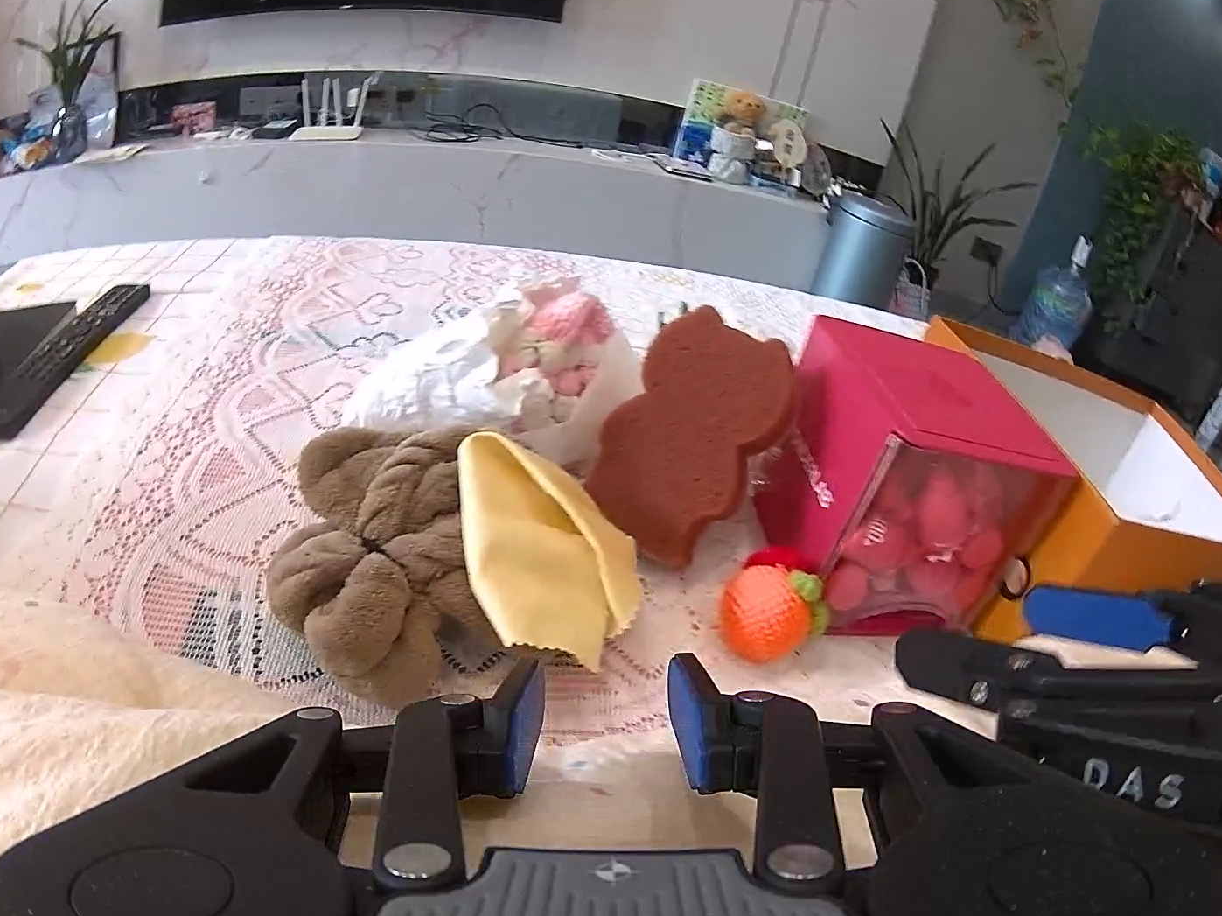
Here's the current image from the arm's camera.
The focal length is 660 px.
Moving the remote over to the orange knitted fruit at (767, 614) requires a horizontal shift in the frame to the right.
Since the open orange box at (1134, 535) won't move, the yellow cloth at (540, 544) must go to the right in the image to meet it.
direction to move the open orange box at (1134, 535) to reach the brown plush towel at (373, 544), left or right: left
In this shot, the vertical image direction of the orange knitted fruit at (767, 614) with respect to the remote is down.
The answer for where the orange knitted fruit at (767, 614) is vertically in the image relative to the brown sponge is down.
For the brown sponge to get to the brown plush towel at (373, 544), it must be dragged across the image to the left.
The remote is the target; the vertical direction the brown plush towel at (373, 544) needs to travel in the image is up.
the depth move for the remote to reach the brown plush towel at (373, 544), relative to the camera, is closer
